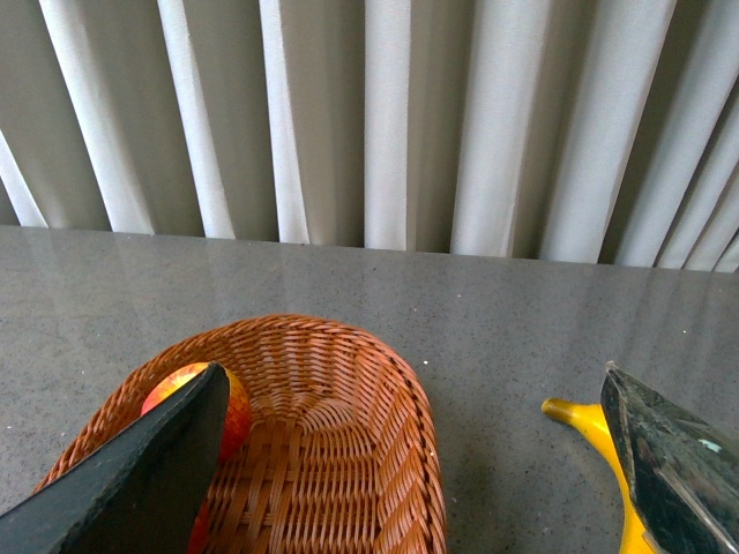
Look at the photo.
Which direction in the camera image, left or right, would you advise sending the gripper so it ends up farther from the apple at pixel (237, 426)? Right.
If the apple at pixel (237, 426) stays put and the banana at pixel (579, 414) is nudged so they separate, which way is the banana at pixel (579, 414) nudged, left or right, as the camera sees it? Right.
